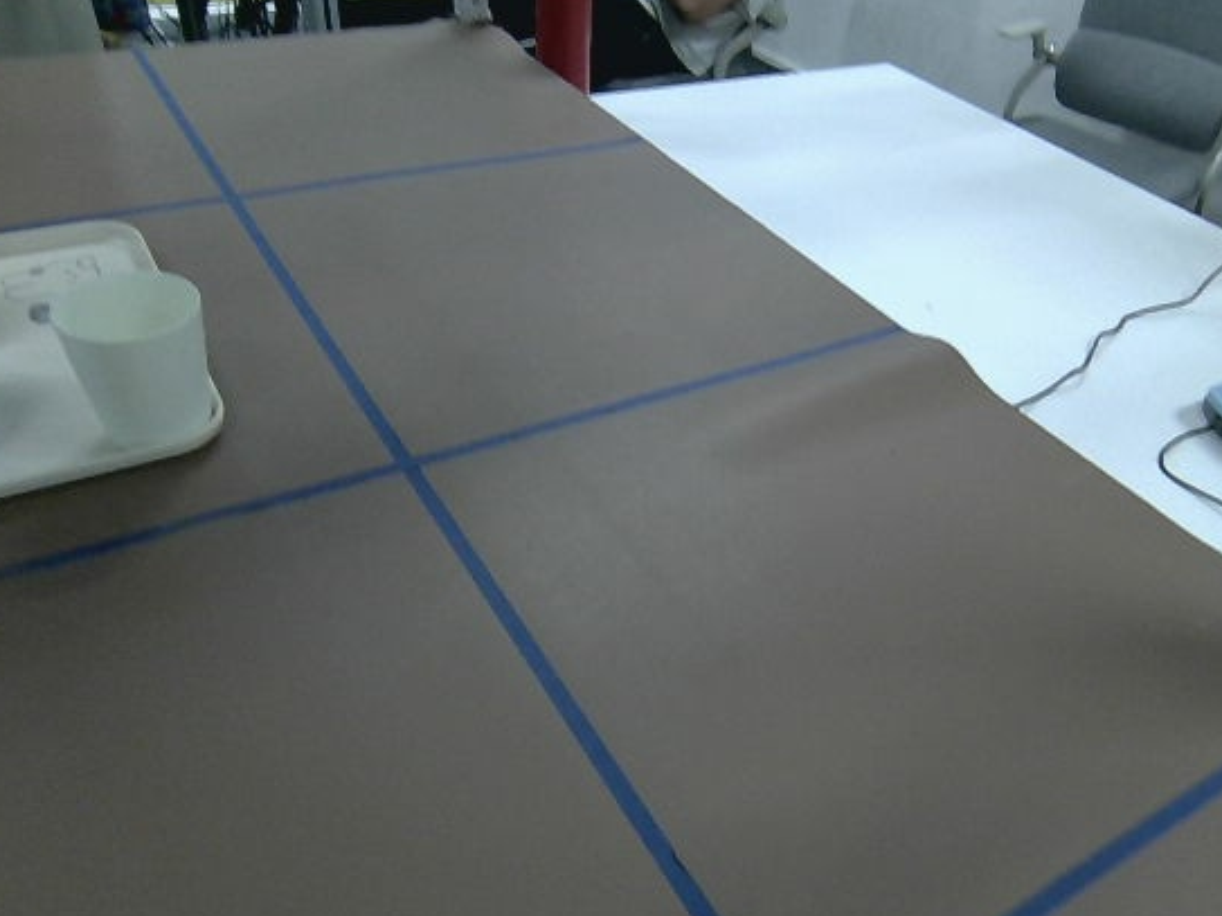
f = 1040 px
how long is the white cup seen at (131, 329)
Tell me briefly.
About 3.8 inches, I think.

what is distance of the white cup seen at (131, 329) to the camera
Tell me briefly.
23.6 inches.

